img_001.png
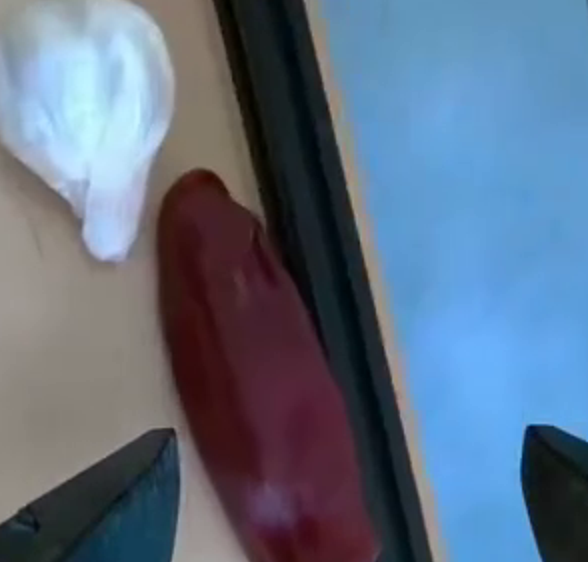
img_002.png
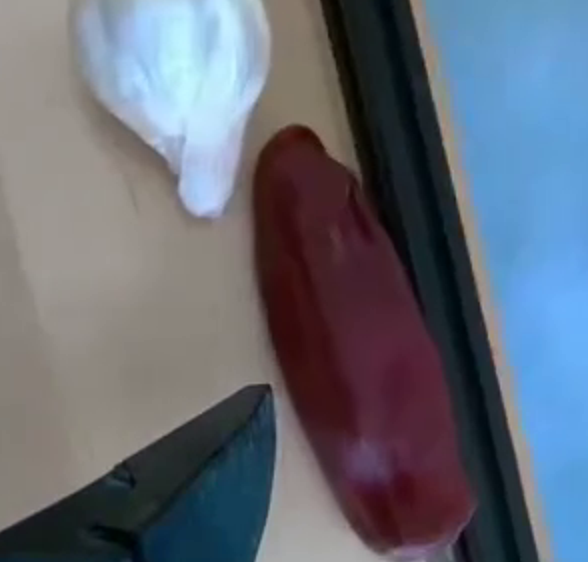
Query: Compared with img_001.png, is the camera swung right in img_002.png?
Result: no
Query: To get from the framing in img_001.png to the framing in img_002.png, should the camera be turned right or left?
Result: left
